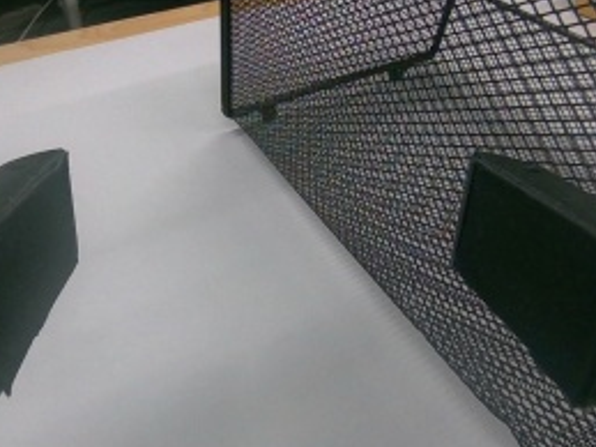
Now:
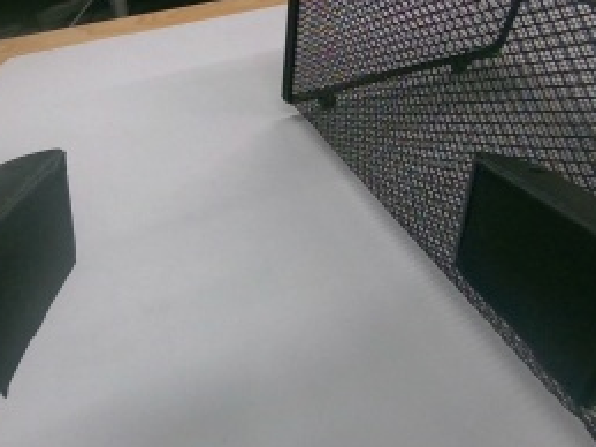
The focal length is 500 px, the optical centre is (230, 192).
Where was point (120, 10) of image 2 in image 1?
[73, 18]
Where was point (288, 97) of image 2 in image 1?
[228, 111]
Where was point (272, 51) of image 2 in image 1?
[211, 64]
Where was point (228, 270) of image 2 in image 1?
[168, 294]
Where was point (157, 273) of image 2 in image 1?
[95, 300]
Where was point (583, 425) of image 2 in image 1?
[509, 429]
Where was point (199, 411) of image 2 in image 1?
[136, 443]
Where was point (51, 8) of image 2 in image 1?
[2, 16]
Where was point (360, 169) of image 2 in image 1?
[299, 182]
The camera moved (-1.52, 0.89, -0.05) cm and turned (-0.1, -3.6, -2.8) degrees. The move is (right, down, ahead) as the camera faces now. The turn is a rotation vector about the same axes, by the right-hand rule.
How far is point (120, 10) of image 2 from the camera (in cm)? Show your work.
In image 1: (73, 18)
Lens distortion: small
Without the rotation = (73, 18) rotated by (0.1, 3.6, 2.8) degrees = (115, 13)
Parallax in x = 115 − 120 = -5 px, too small to triangulate
Estimated depth ≈ 157.3 cm
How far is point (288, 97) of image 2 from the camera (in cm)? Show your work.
In image 1: (228, 111)
Lens distortion: small
Without the rotation = (228, 111) rotated by (0.1, 3.6, 2.8) degrees = (263, 111)
Parallax in x = 263 − 288 = -25 px
Pixels from centre = 263 − 230 = 33 px
Depth = (focal length × move right − pixels from centre × move ahead) / parallax = (500 × (-1.52) − 33 × (-0.05)) / (-25) = (-760 − (-1.65)) / (-25) = -758.35 / (-25) = 30.3 cm
